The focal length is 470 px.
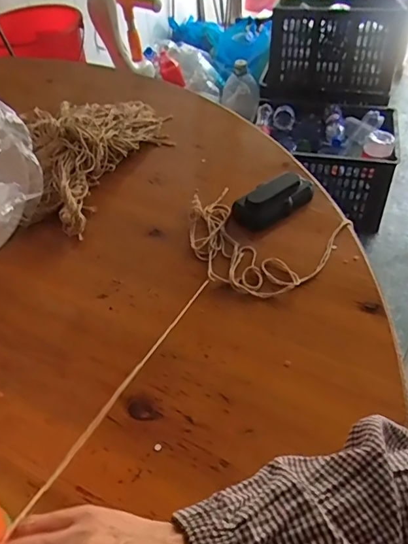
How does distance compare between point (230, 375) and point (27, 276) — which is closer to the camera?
point (230, 375)

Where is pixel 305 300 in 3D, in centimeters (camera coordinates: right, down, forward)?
(10.4, 2.9, 48.4)

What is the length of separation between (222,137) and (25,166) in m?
0.284

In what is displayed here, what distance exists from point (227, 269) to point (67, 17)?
117.6 cm

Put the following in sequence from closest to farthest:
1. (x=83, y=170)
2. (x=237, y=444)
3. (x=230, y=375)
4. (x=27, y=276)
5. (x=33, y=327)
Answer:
(x=237, y=444), (x=230, y=375), (x=33, y=327), (x=27, y=276), (x=83, y=170)

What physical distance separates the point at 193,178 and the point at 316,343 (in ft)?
0.978

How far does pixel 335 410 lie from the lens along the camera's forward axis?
0.402 metres

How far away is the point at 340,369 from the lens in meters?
0.434

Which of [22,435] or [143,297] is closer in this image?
[22,435]

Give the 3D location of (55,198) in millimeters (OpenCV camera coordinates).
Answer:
(-179, -88, 577)

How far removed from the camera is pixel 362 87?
1676 millimetres

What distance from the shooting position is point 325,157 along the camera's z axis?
4.929ft

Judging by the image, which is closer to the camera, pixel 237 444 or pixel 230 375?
pixel 237 444

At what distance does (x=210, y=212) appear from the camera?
0.581m

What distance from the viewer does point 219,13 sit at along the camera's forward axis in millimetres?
2404

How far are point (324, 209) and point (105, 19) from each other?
1087 mm

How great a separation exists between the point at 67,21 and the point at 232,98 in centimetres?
64.5

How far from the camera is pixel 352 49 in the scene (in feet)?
5.148

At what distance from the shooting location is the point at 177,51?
1.985 meters

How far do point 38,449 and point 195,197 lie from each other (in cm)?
33.1

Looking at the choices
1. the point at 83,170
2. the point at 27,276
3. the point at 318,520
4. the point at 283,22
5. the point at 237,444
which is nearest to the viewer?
the point at 318,520

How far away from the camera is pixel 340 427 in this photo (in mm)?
390

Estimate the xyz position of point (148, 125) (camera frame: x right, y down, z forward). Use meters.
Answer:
(-0.083, -0.218, 0.715)
